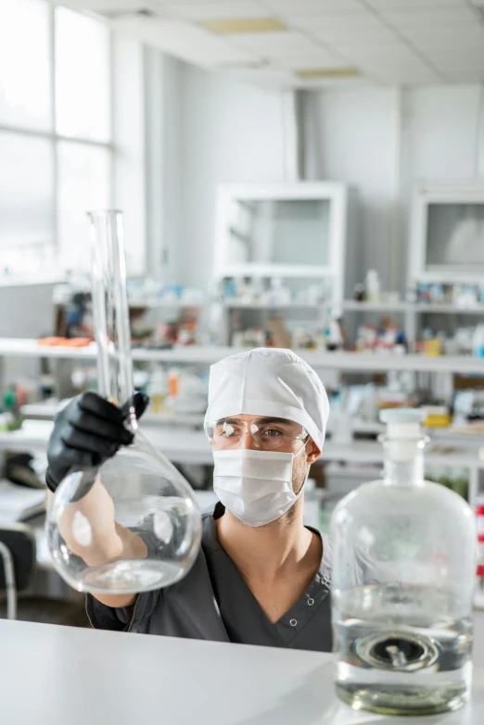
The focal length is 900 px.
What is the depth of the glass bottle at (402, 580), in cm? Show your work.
Opposite edges: (402, 408), (402, 715)
Physical size ≈ 20.2 cm
Apparent size = 715 − 408 = 307 px
Distance from the camera = focal length × physical size / apparent size = 900 × 20.2 / 307 = 59.2 cm
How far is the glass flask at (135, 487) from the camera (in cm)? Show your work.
Opposite edges: (119, 210), (119, 593)
Physical size ≈ 25.9 cm
Apparent size = 593 − 210 = 383 px
Distance from the camera = focal length × physical size / apparent size = 900 × 25.9 / 383 = 60.9 cm
